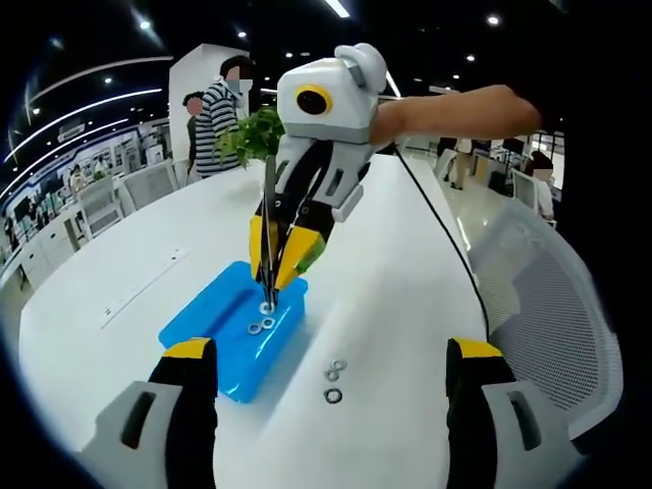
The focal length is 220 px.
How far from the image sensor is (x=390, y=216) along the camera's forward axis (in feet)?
1.852

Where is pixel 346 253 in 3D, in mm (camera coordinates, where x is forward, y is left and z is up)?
(413, -31, -14)

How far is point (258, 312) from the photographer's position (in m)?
0.279

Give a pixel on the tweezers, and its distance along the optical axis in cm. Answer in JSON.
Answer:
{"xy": [268, 229], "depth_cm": 15.2}

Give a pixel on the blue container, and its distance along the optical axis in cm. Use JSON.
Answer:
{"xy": [208, 326], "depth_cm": 24.1}

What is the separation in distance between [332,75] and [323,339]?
0.268 m

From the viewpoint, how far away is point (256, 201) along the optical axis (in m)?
0.663

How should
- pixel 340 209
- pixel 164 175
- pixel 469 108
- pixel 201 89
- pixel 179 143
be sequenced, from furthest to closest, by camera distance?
pixel 179 143 → pixel 201 89 → pixel 164 175 → pixel 469 108 → pixel 340 209

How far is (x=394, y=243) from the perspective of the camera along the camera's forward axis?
443 mm

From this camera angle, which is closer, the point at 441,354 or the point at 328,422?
the point at 328,422

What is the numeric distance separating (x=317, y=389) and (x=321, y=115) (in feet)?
0.834

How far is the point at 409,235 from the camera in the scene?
477 millimetres

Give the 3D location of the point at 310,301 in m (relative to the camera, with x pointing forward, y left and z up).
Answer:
(0.307, 0.030, -0.081)

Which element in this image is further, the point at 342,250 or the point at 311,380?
the point at 342,250

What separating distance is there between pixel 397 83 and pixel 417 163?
14.759 ft

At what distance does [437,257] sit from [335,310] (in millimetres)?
248

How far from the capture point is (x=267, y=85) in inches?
147.93

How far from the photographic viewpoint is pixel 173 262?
0.370 m

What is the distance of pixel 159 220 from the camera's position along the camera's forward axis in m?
0.555
